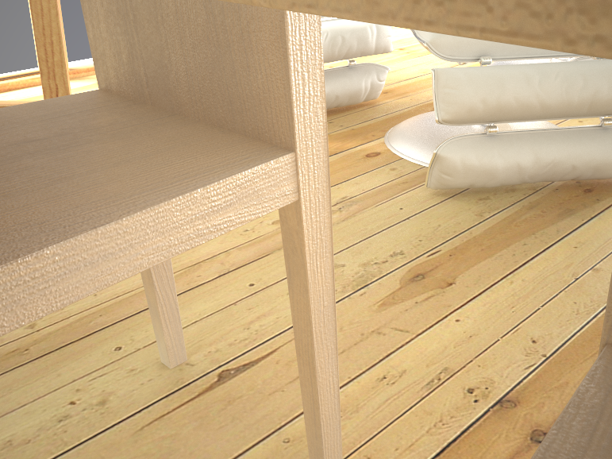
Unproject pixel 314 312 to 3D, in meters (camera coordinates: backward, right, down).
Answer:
(-0.74, 0.01, 0.09)

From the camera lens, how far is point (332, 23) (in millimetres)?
2132

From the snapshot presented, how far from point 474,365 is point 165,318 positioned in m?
0.47

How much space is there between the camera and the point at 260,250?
1419 mm

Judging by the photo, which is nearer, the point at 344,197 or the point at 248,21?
the point at 248,21

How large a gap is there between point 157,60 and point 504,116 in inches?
40.3

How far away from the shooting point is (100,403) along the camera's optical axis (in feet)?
3.28

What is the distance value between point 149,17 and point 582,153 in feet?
3.98

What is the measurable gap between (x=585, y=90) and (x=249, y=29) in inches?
45.9

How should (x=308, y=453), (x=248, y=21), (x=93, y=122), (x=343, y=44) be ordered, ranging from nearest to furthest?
(x=248, y=21) < (x=93, y=122) < (x=308, y=453) < (x=343, y=44)

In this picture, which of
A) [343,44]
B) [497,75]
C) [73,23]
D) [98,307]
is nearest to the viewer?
[98,307]

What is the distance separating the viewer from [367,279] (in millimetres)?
1315

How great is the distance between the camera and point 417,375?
1060 mm

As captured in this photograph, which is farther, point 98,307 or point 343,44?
point 343,44

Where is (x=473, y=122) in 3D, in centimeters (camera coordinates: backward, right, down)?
(-159, 38, -24)

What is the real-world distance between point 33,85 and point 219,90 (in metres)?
1.60

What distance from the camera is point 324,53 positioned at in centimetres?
211

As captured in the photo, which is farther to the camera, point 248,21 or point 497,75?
point 497,75

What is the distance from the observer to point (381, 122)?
2198 millimetres

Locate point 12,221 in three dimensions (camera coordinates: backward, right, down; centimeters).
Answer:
(-51, -22, -1)

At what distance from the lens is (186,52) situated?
702 millimetres

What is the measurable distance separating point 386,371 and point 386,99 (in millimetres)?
1534

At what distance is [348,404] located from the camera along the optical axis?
39.4 inches
